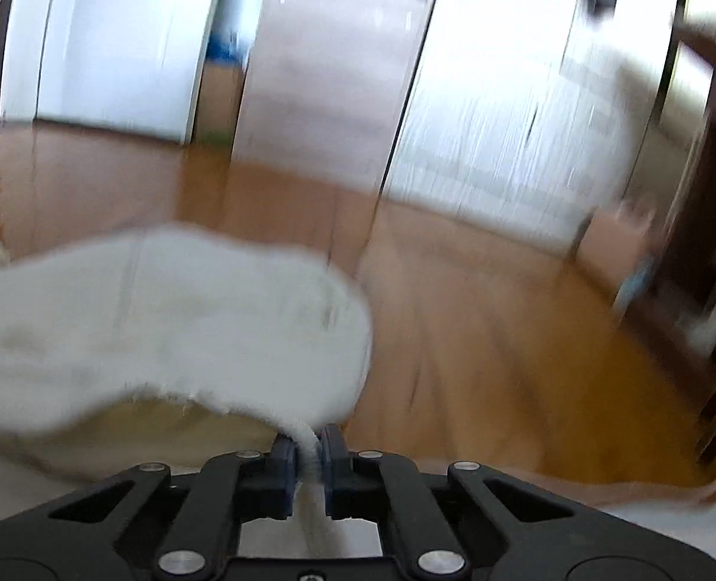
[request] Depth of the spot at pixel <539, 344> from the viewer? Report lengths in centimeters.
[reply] 61.6 centimeters.
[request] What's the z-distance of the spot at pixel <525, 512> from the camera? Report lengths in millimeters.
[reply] 74 millimeters.
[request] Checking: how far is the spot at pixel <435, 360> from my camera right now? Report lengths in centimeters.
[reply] 48.3 centimeters.
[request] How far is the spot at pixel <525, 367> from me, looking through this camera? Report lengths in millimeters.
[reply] 533 millimeters.
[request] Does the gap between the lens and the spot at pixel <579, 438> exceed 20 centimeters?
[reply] Yes.
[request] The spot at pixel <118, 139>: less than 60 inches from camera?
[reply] Yes.
